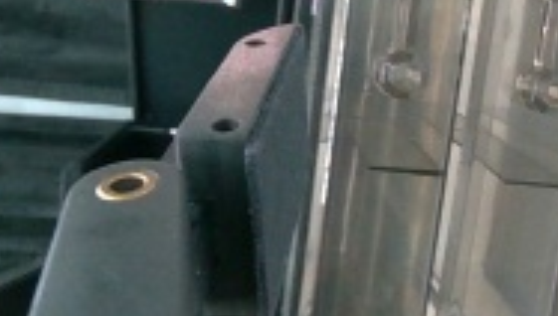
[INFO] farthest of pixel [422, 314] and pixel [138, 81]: pixel [138, 81]
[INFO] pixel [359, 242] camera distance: 0.15 metres
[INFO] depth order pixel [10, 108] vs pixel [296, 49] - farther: pixel [10, 108]
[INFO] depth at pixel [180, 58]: 1.67 metres
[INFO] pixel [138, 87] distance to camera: 1.71 metres
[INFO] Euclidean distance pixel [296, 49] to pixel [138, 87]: 1.64 metres
